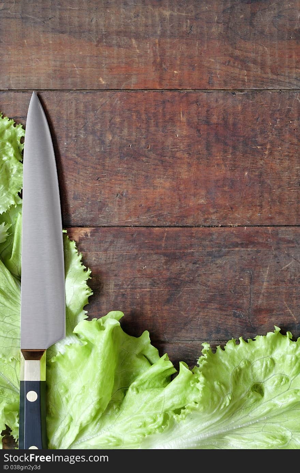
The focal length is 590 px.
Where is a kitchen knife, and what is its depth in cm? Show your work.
Position in the image: (39, 273)
Opposite edges: (36, 94), (36, 446)
Span in the image = 446 - 94 = 352 px
Real span ~ 27.8 cm
Distance from the camera = focal length * real span / span in the image = 590 * 27.8 / 352 = 46.6 cm
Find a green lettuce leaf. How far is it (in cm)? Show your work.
Position in the image: (111, 390)
Opposite edges: (48, 413), (183, 364)
Span in the image = sqrt((183 - 48)**2 + (413 - 364)**2) = 144 px
Real span ~ 11.1 cm
Distance from the camera = focal length * real span / span in the image = 590 * 11.1 / 144 = 45.5 cm
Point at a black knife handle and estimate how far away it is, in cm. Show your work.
Position in the image: (32, 403)
Opposite edges: (32, 448), (34, 352)
Span in the image = sqrt((34 - 32)**2 + (448 - 352)**2) = 96 px
Real span ~ 7.3 cm
Distance from the camera = focal length * real span / span in the image = 590 * 7.3 / 96 = 44.9 cm
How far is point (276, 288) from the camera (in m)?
0.486
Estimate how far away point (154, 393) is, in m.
0.461
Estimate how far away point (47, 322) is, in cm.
46.3
